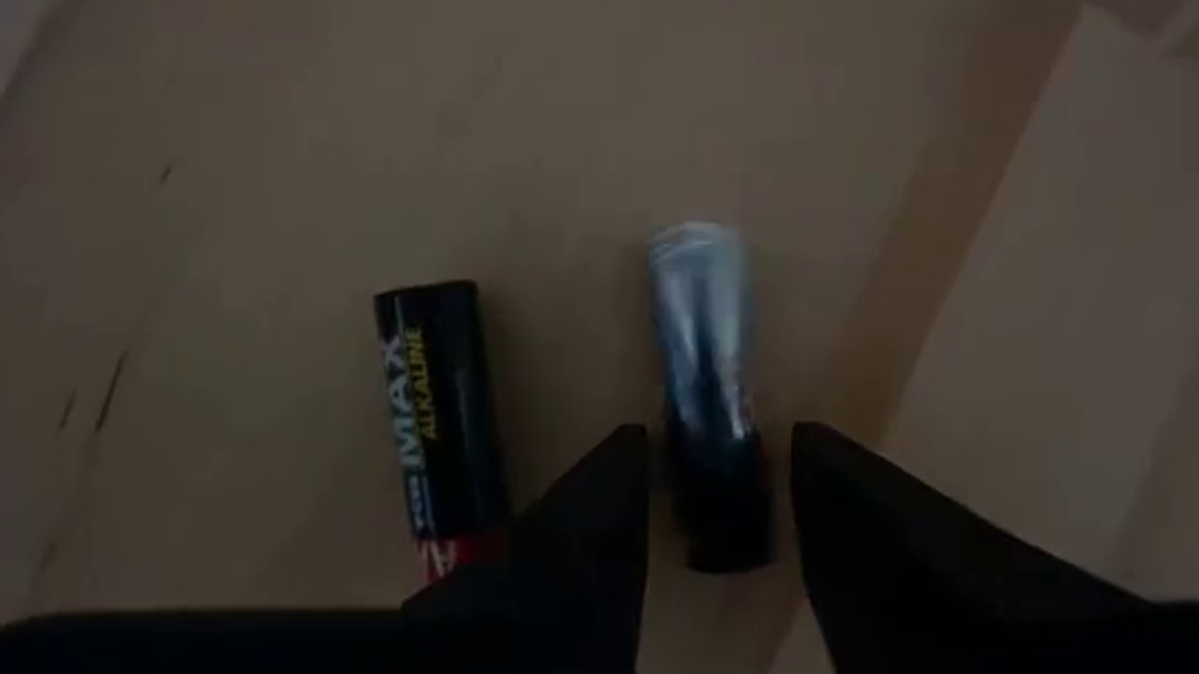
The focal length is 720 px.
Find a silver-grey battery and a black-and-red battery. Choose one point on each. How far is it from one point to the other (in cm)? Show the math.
Silver-grey battery: pixel (703, 378), depth ~ 10.3 cm
Black-and-red battery: pixel (433, 424), depth ~ 9.7 cm
Difference in the image plane ~ 3.7 cm
Depth difference = 10.3 - 9.7 = 0.6 cm
Total distance = sqrt(difference in the image plane**2 + depth difference**2) = sqrt(3.7**2 + 0.6**2) = 3.7 cm
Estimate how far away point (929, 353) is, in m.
0.12
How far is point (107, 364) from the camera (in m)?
0.10
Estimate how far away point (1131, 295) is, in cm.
12.2
